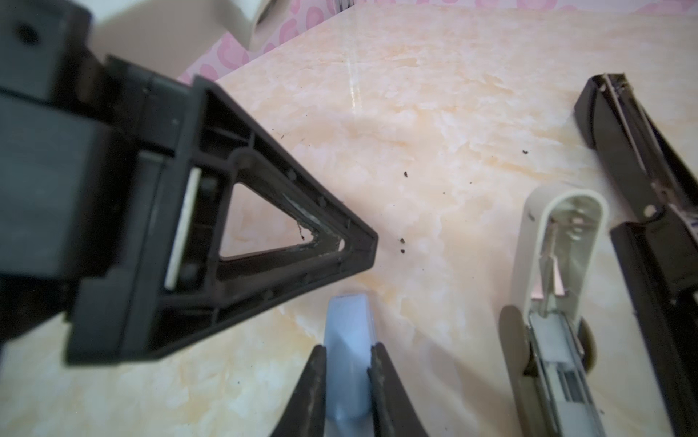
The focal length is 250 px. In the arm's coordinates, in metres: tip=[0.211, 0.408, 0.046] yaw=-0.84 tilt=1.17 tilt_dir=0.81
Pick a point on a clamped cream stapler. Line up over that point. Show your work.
Clamped cream stapler: at (546, 339)
Where the gripper would land: (344, 358)
Error right in the image ≈ 0.084 m
Error up in the image ≈ 0.007 m
Image right, in the arm's axes = (cos(yaw), sin(yaw)) = (cos(-0.84), sin(-0.84)) = (0.667, -0.745)
Image up, in the arm's axes = (-sin(yaw), cos(yaw)) = (0.745, 0.667)
Move = error right · image right + error up · image up = 0.084 · (0.667, -0.745) + 0.007 · (0.745, 0.667) = (0.061, -0.058) m
New position = tip + move = (0.211, 0.408) + (0.061, -0.058) = (0.272, 0.350) m
Length of the move = √(0.061² + (-0.058)²) = 0.084 m
Lined up before the move (within 0.02 m)? 0.084 ≥ 0.02, so no
